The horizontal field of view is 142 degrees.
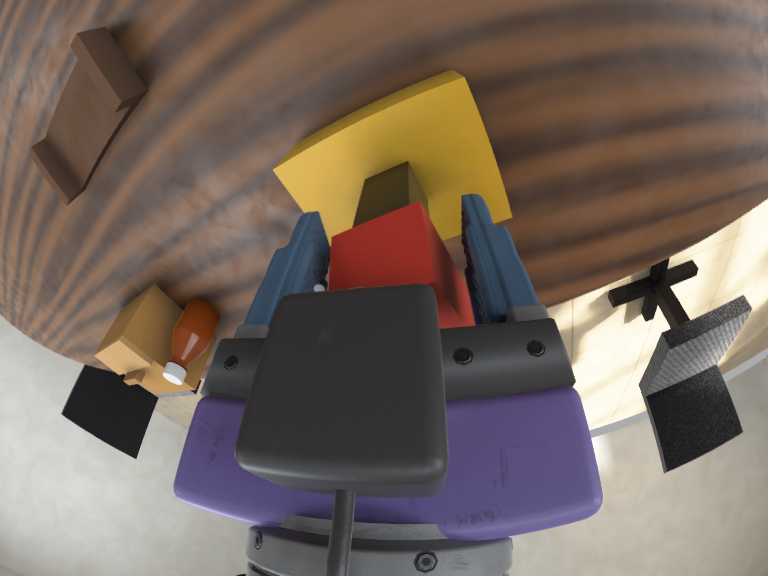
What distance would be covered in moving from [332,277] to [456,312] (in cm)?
5.3

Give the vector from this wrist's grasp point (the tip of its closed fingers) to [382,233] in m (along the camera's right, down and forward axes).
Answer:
(-0.005, 0.010, -0.029)

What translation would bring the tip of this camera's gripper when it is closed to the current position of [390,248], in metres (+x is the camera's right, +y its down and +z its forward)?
(-0.002, 0.017, -0.035)

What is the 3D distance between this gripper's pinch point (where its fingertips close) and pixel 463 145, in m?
0.068

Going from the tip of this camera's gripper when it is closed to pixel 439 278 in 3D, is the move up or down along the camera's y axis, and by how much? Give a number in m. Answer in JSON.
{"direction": "down", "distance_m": 0.029}

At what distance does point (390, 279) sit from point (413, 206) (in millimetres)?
34

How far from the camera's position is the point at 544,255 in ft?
0.914

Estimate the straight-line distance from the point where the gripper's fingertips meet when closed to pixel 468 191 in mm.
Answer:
66

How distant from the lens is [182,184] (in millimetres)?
242

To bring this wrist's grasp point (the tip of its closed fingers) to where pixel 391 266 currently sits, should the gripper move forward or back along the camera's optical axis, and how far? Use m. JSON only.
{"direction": "back", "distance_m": 0.039}

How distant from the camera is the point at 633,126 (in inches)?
6.80

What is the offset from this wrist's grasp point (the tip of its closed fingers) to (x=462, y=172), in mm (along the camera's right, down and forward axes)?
(44, -39, 23)

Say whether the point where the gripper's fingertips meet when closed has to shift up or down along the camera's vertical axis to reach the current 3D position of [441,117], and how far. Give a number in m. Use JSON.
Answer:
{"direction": "up", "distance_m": 0.064}

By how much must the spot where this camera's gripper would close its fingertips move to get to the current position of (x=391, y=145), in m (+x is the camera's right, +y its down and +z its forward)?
(0.000, -0.052, 0.014)

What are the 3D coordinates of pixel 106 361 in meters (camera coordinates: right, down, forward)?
(-0.434, 0.115, 0.337)

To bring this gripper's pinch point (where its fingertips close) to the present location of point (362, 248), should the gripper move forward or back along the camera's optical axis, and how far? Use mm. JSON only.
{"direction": "back", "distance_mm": 28}

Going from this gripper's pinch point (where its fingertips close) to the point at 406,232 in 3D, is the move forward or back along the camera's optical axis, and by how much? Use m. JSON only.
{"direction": "back", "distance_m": 0.035}

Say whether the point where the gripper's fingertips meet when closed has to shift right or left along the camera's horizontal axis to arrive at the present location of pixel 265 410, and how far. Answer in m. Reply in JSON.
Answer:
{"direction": "left", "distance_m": 0.022}

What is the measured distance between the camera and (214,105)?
7.50 inches

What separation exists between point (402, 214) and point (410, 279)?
1.27 inches
